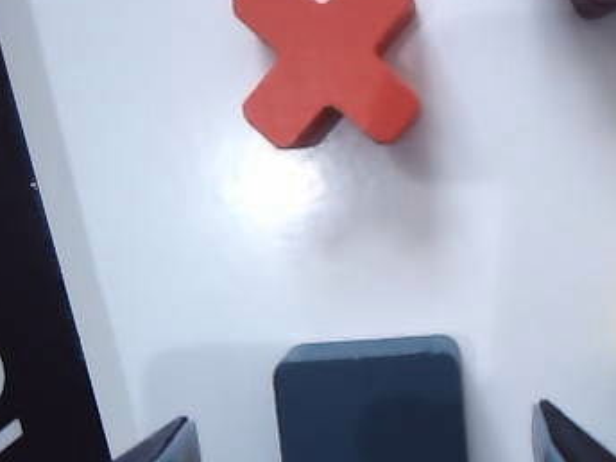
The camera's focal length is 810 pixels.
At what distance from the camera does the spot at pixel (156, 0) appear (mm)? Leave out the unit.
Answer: 153
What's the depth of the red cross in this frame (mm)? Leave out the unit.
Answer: 135
